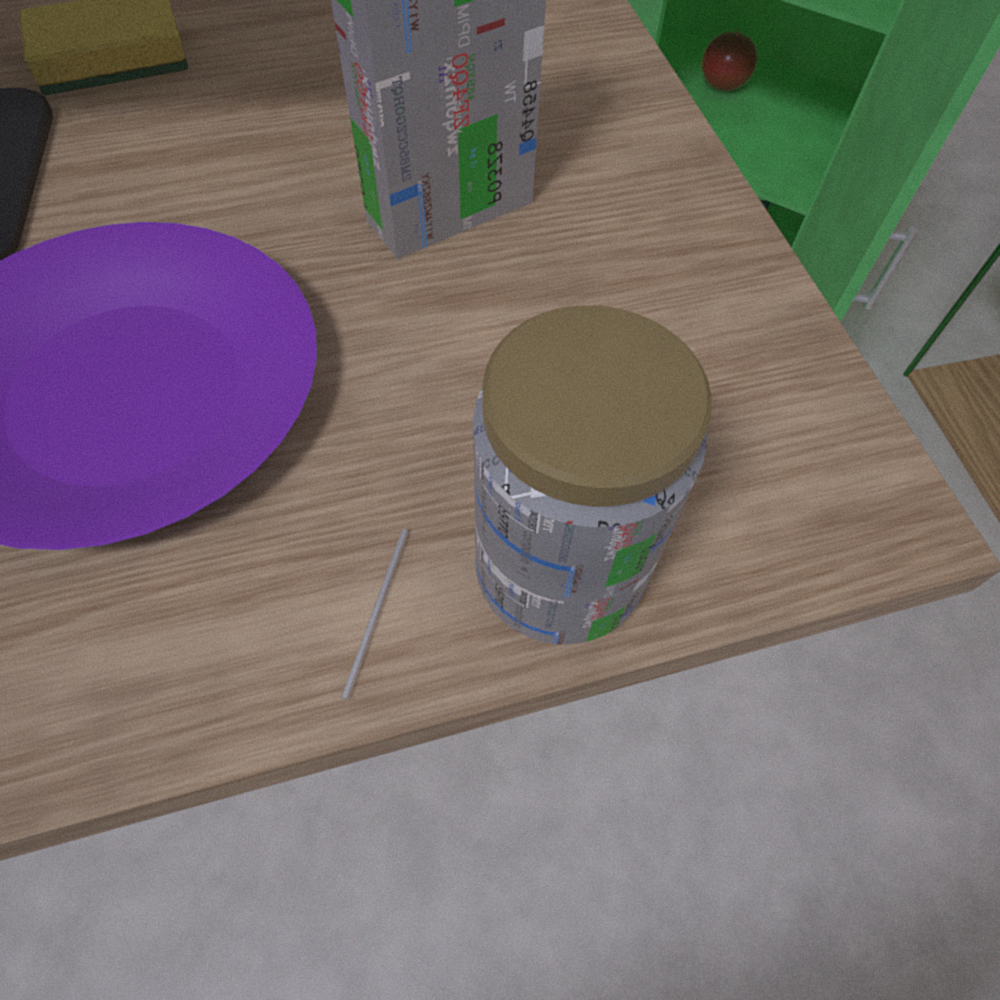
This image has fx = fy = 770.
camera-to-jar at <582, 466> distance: 8.7 inches
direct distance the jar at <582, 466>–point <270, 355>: 9.2 inches
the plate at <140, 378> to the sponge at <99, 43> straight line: 10.8 inches
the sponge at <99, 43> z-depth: 19.9 inches
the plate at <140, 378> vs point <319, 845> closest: The plate at <140, 378>
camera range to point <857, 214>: 33.9 inches
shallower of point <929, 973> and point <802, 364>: Point <802, 364>
